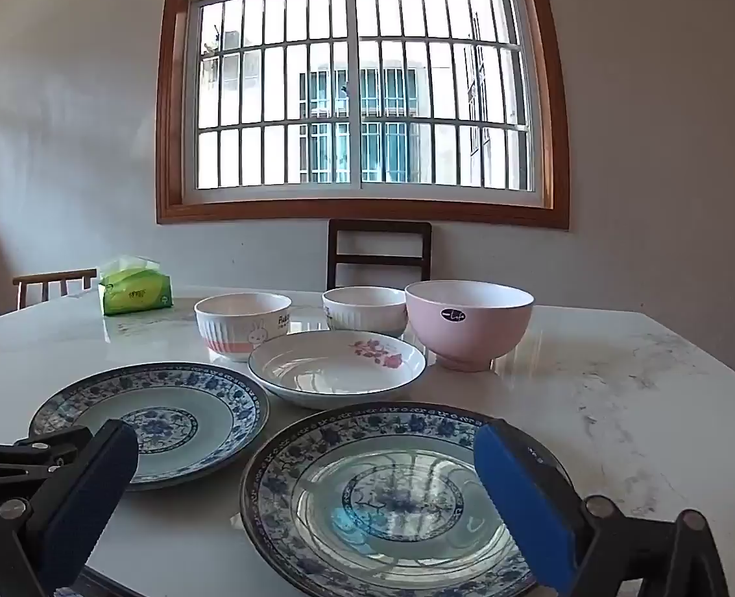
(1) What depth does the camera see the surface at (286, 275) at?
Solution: 4.6 ft
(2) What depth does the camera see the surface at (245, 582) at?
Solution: 0.5 ft
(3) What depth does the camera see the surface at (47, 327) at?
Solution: 1.7 ft
